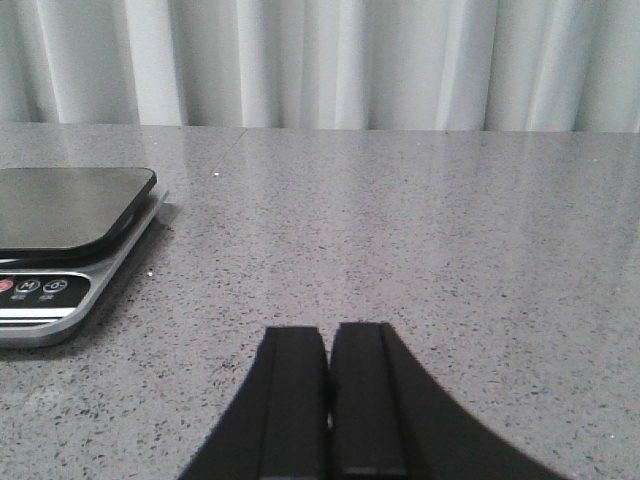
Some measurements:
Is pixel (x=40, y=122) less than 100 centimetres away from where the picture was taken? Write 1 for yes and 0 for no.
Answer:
1
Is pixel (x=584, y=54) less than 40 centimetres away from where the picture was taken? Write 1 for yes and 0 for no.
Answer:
0
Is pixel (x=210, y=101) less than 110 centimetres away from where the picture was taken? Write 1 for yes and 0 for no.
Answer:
1
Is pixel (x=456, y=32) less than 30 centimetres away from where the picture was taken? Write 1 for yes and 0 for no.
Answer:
0
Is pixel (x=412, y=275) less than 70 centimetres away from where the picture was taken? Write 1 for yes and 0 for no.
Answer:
1
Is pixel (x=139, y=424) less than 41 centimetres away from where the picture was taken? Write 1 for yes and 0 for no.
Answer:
1
